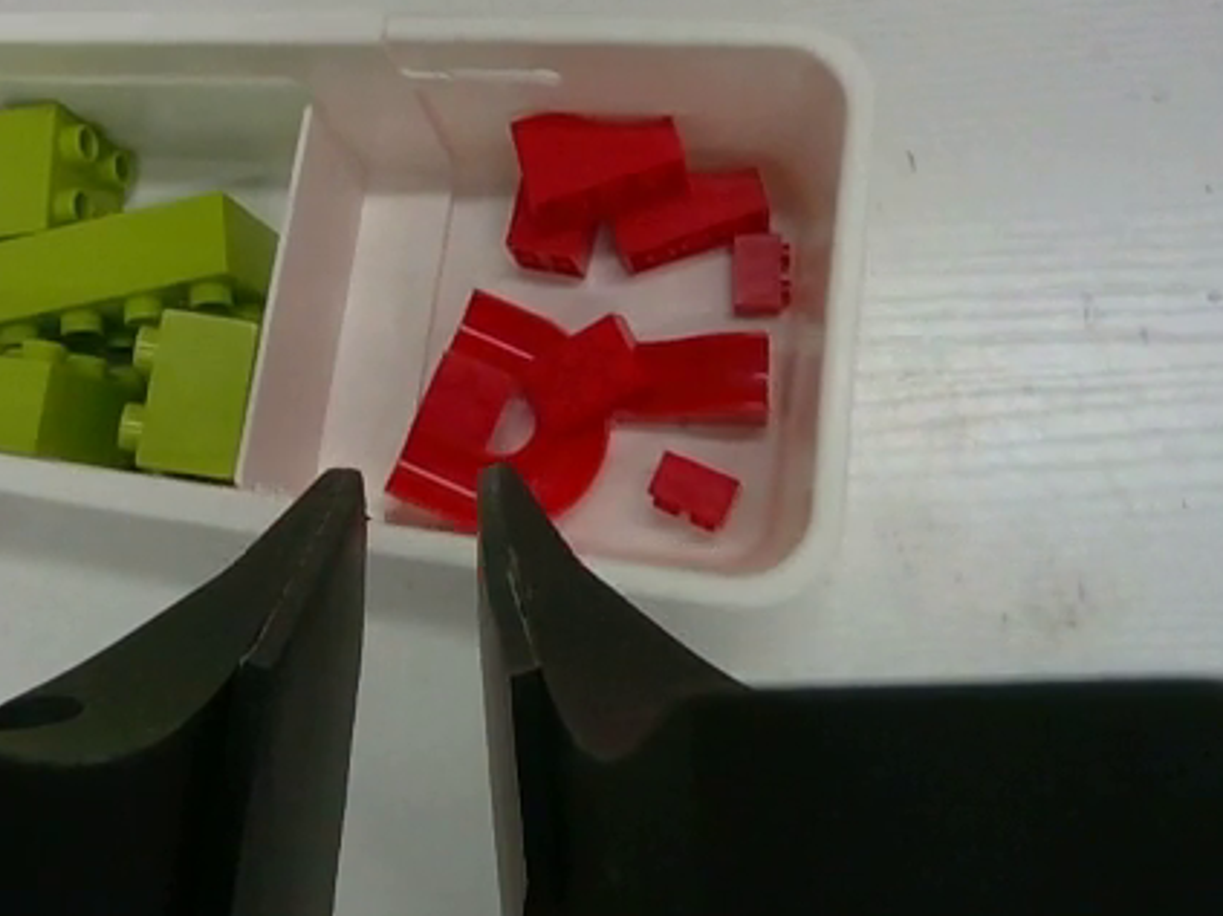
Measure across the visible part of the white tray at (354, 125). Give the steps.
Physical size ≈ 9.8 cm
Opposite edges: (178, 520), (215, 18)
Size in the image = √((215 - 178)² + (520 - 18)²) = 503 px
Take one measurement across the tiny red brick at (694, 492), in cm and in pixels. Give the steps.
Physical size ≈ 1.6 cm
Opposite edges: (653, 474), (730, 508)
Size in the image = √((730 - 653)² + (508 - 474)²) = 84 px
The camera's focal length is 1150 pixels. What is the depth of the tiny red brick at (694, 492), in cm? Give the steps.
Depth = focal length × physical size / size in the image = 1150 × 1.6 / 84 = 21.9 cm
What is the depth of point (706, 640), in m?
0.23
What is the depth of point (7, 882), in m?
0.05
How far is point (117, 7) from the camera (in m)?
0.31
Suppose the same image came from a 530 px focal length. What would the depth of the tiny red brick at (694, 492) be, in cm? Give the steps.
Depth = focal length × physical size / size in the image = 530 × 1.6 / 84 = 10.1 cm
